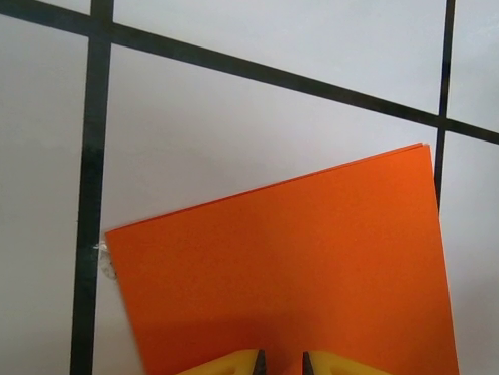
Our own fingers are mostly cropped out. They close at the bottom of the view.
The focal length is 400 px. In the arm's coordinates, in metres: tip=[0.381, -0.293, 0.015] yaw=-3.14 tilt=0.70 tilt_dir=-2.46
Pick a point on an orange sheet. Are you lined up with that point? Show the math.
Orange sheet: pixel (324, 260)
Spot straight below the gripper: (273, 361)
Gap right in the picture ≈ 0.015 m
Gap up in the picture ≈ 0.024 m
Picture right, in the arm's axes = (cos(yaw), sin(yaw)) = (cos(-3.14), sin(-3.14)) = (-1.000, -0.002)
Picture up, in the arm's axes = (-sin(yaw), cos(yaw)) = (0.002, -1.000)
Move = gap right × picture right + gap up × picture up = 0.015 × (-1.000, -0.002) + 0.024 × (0.002, -1.000) = (-0.015, -0.024) m
Goal = tip + move = (0.381, -0.293) + (-0.015, -0.024) = (0.366, -0.317) m
Length of the move = √((-0.015)² + (-0.024)²) = 0.028 m
Lined up (within 0.02 m)? 0.028 ≥ 0.02, so no
